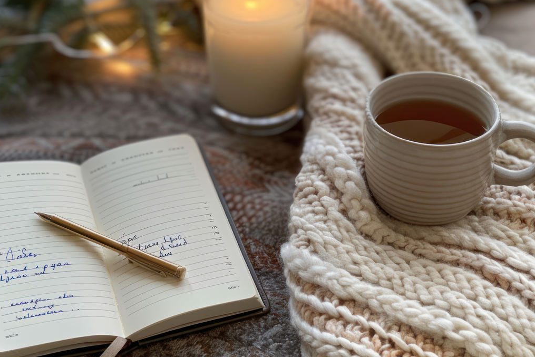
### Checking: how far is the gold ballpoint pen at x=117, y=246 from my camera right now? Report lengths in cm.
53.1 cm

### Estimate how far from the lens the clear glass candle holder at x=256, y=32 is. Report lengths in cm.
61.9 cm

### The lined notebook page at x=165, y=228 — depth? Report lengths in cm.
55.0 cm

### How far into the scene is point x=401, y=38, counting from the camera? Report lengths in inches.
24.9 in

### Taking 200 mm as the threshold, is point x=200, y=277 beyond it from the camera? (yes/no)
yes

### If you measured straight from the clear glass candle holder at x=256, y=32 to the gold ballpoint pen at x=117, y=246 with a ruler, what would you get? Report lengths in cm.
21.2 cm

